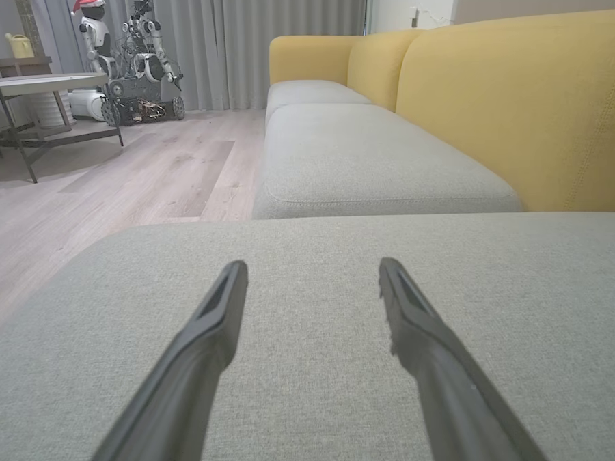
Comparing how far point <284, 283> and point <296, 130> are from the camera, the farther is point <296, 130>.
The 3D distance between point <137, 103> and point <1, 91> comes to 59.0 inches.
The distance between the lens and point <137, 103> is 114.0 inches.
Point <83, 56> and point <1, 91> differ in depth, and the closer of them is point <1, 91>.
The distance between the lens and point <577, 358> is 9.8 inches.
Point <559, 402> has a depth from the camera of 8.7 inches.
